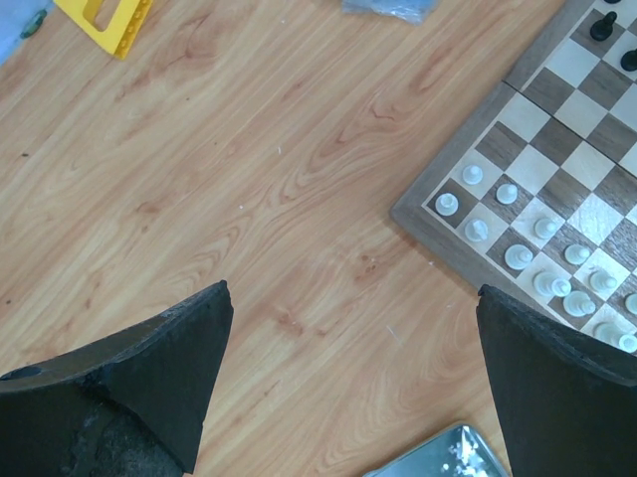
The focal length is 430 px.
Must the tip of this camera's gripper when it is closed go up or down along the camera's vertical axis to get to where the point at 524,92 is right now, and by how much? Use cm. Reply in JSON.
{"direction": "up", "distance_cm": 13.6}

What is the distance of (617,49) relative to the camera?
0.316 meters

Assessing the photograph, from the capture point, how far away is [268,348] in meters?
0.400

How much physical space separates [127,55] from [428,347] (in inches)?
16.30

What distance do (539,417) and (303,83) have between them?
0.370 m

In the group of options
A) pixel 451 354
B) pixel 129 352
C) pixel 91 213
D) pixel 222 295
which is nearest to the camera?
pixel 129 352

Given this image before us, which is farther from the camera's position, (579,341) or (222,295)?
(222,295)

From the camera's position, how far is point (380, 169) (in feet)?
1.259

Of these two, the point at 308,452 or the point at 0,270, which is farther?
the point at 0,270

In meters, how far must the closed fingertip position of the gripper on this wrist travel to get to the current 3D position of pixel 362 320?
0.238

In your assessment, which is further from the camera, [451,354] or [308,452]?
[308,452]

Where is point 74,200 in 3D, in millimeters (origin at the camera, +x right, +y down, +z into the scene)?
(-248, -39, 462)

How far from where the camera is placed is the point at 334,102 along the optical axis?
1.307 feet

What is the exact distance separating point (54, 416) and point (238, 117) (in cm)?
38.7

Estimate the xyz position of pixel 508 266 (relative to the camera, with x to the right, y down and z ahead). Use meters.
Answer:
(0.150, 0.022, 0.327)

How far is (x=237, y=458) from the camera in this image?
401 mm

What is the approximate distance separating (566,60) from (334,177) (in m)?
0.213

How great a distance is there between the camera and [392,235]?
37.7 centimetres

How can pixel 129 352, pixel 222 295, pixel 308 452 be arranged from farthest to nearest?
pixel 308 452 → pixel 222 295 → pixel 129 352

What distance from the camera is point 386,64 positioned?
0.388m

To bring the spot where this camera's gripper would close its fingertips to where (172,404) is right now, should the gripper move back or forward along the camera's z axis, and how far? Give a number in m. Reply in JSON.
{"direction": "back", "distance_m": 0.045}

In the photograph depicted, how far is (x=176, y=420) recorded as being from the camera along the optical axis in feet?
0.348

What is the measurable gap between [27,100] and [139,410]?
514 millimetres

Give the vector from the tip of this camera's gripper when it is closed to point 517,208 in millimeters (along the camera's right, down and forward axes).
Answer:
(145, -43, 179)

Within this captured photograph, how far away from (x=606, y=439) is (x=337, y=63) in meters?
0.387

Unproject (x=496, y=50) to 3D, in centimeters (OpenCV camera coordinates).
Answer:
(15.6, -16.6, 36.4)

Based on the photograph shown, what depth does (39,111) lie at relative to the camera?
48.0cm
